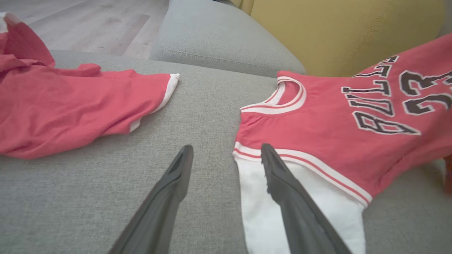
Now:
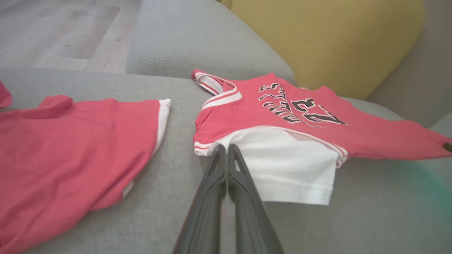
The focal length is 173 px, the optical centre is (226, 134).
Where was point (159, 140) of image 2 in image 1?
[165, 99]
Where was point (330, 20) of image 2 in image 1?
[343, 18]
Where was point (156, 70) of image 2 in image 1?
[174, 61]
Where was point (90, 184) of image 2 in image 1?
[106, 116]
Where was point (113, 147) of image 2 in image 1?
[127, 96]
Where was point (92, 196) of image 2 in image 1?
[106, 123]
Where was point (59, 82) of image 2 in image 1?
[91, 58]
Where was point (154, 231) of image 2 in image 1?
[151, 159]
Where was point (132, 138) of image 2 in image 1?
[143, 92]
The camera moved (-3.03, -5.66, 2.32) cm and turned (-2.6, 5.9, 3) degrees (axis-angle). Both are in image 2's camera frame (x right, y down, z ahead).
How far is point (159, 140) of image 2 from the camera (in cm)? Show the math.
In image 1: (165, 99)
Lens distortion: small
With the camera's turn undone = (165, 99) rotated by (2.6, -5.9, -3) degrees = (141, 93)
Disparity in y = 93 - 140 = -47 px
Pixels from centre = 93 - 134 = -41 px
Depth = (focal length · move down - pixels from centre · move ahead) / disparity = (173 · (-5.66) - (-41) · 2.32) / (-47) = (-979.18 - (-95.12)) / (-47) = -884.06 / (-47) = 18.8 cm
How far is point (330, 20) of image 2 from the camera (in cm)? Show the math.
In image 1: (343, 18)
Lens distortion: too large to triangulate
Depth by eye ≈ 54.5 cm
